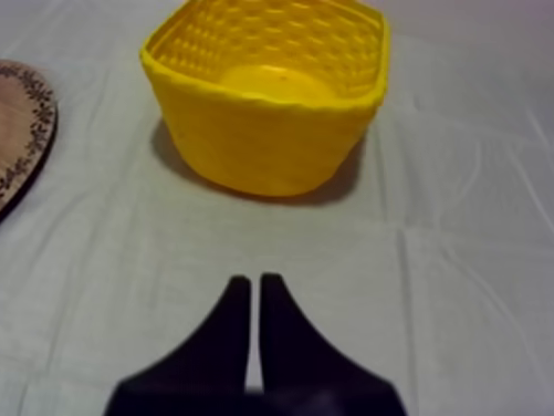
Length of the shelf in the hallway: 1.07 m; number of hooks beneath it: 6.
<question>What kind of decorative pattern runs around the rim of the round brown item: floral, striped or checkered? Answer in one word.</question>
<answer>Floral</answer>
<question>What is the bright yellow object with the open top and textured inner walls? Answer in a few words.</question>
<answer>A basket</answer>
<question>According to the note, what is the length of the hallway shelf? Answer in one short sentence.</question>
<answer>The hallway shelf is 1.07 m long.</answer>
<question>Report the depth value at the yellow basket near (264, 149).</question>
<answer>290 millimeters</answer>
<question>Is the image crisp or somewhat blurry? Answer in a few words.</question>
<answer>Somewhat blurry</answer>
